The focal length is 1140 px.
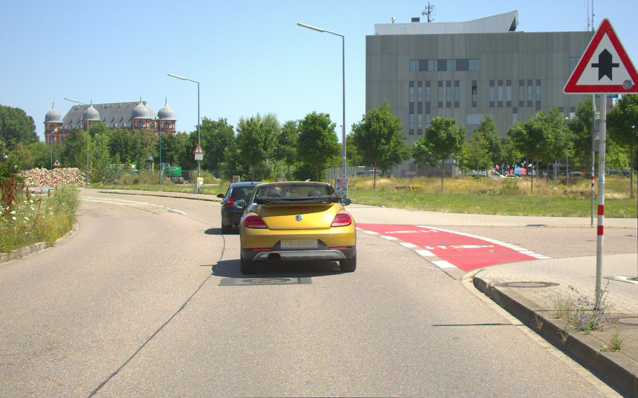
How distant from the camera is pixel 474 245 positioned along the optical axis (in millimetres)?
23114

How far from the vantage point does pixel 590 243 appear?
932 inches

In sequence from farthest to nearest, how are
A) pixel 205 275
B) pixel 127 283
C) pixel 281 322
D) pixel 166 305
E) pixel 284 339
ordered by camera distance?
pixel 205 275
pixel 127 283
pixel 166 305
pixel 281 322
pixel 284 339

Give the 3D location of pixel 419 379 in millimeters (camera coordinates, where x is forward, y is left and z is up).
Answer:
(8355, -753, -1348)

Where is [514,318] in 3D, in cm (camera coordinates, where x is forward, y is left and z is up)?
(1179, -205, -127)

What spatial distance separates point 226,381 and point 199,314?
4.11 meters

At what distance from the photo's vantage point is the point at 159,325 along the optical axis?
11.3 m

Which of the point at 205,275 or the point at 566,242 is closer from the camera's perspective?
the point at 205,275

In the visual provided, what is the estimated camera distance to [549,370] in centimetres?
869

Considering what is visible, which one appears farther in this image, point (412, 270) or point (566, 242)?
point (566, 242)

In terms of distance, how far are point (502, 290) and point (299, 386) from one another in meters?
6.16

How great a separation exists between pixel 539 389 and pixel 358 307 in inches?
198

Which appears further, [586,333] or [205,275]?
[205,275]

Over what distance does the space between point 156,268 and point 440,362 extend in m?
10.2

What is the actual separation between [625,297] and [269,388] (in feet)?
18.8

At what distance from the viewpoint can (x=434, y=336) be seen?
10551mm

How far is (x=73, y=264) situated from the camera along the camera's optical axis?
65.0 feet

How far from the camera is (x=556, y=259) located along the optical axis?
61.1 feet

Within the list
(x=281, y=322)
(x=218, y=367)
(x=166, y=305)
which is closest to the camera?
(x=218, y=367)

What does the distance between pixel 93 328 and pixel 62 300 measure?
2787 millimetres

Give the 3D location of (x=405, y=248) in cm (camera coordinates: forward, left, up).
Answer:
(2256, -175, -105)

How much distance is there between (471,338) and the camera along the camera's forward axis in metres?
10.4

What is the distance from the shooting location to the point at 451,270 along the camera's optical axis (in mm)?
17216
